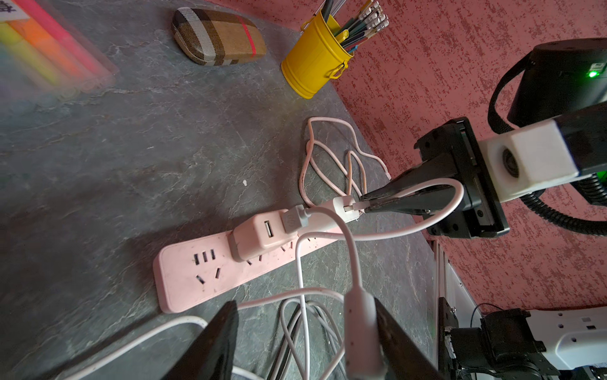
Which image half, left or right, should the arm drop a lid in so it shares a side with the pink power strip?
left
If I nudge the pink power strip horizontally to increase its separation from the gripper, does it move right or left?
left
